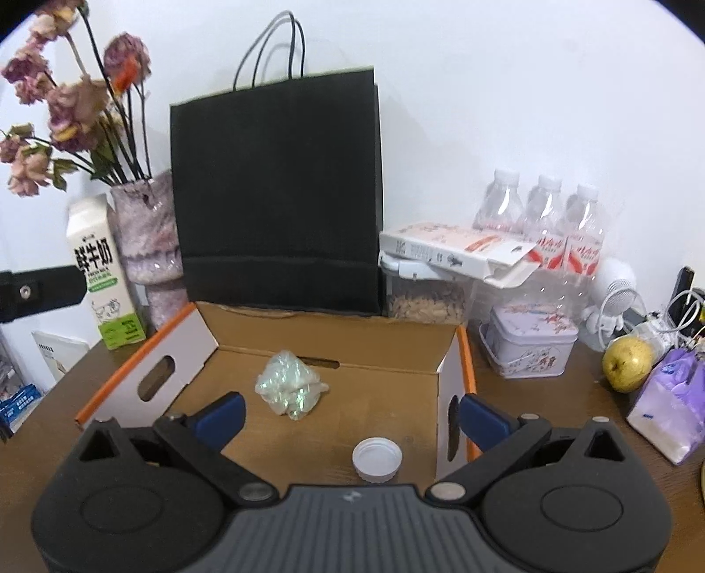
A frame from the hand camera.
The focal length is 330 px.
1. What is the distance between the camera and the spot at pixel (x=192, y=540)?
Approximately 0.038 m.
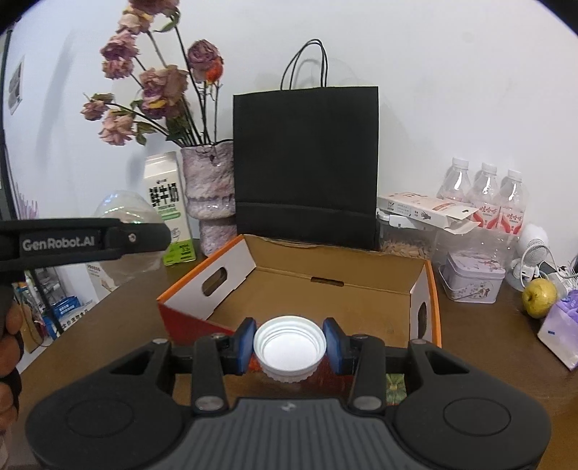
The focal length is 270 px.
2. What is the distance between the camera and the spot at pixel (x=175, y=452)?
Approximately 0.038 m.
